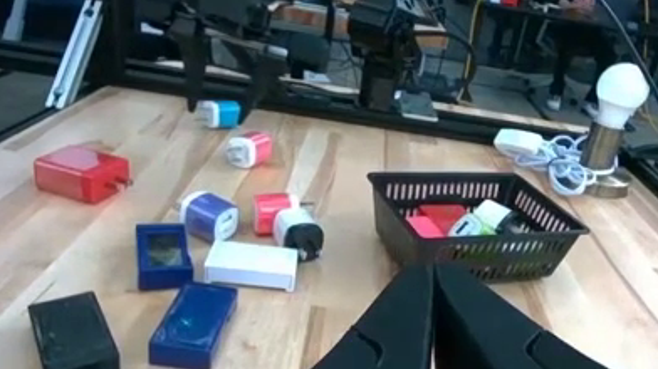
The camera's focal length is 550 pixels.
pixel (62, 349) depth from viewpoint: 29.7 cm.
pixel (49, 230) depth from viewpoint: 42.8 cm.
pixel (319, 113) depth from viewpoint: 76.1 cm.
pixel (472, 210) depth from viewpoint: 48.9 cm.
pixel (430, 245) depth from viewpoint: 38.8 cm.
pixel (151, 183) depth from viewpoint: 51.8 cm.
